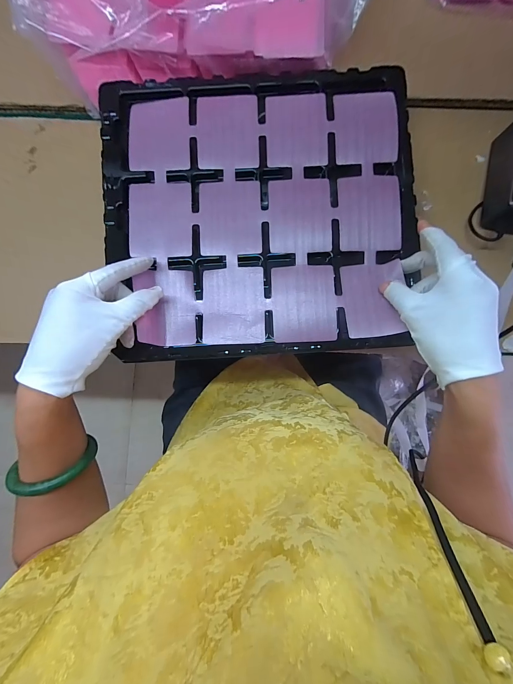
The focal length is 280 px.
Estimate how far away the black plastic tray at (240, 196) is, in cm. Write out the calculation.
Endpoints: (102, 217), (416, 217)
True span ≈ 37.3 cm
Span in the image = 416 − 102 = 314 px
Depth = focal length × true span / span in the image = 280 × 37.3 / 314 = 33.3 cm
